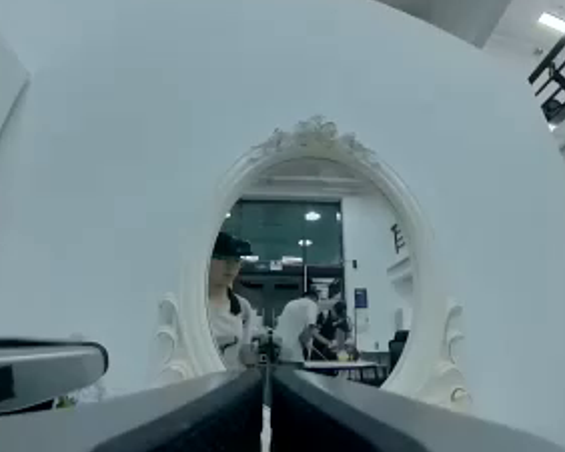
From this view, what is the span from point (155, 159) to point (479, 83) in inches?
42.35

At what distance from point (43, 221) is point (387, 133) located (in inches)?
36.40

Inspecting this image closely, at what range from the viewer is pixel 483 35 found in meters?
3.612

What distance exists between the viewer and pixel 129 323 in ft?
1.904

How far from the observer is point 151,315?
1.926 ft

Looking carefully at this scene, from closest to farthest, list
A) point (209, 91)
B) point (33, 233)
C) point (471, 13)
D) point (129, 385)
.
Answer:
point (129, 385) → point (33, 233) → point (209, 91) → point (471, 13)

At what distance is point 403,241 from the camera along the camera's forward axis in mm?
668

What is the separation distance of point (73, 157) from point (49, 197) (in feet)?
0.416

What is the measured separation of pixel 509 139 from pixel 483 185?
252mm

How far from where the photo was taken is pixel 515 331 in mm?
601

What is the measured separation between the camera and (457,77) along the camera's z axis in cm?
88.3

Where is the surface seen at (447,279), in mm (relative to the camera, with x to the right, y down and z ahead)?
(360, 116, 608)

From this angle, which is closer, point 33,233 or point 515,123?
point 33,233

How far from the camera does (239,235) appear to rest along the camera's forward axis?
0.678 m

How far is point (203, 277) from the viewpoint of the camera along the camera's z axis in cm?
60.0

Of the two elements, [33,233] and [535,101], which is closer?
[33,233]

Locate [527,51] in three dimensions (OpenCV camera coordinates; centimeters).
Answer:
(410.1, -291.5, 380.9)
